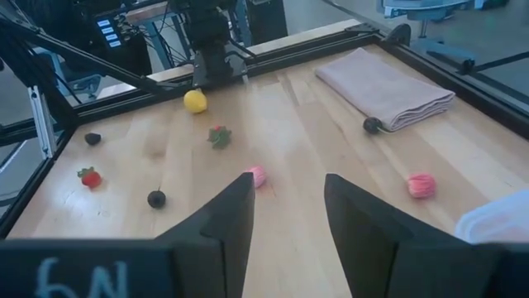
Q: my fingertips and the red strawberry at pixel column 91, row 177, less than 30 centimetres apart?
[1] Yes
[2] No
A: [2] No
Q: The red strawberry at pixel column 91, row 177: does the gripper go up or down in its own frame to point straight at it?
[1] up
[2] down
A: [2] down
